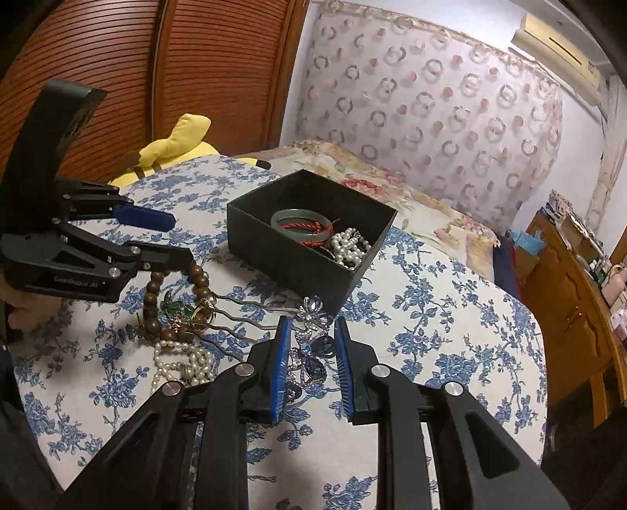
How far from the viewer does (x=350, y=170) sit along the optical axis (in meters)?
1.269

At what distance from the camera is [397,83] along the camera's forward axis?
1459 mm

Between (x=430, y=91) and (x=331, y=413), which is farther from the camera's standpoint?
(x=430, y=91)

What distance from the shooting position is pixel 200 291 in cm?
19.4

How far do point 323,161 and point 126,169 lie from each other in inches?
39.18

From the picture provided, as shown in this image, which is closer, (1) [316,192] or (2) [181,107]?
(1) [316,192]

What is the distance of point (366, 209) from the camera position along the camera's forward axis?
10.54 inches

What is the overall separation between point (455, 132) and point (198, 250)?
80.61 inches

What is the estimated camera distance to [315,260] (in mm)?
179

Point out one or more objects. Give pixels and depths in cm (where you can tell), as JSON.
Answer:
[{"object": "metal hair comb", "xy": [310, 345], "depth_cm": 12.2}, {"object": "pearl strand", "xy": [180, 361]}]

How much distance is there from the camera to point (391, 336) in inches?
7.92

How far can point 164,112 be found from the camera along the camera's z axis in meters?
0.641

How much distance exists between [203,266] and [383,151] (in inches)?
80.63

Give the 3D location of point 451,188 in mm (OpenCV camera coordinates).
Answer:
(1184, -646, 1732)

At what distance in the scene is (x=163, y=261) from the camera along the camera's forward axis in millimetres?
137

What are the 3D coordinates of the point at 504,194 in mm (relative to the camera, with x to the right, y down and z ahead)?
(1592, -577, 1459)

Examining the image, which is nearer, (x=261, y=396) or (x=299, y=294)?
(x=261, y=396)

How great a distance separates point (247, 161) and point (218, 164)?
343 millimetres
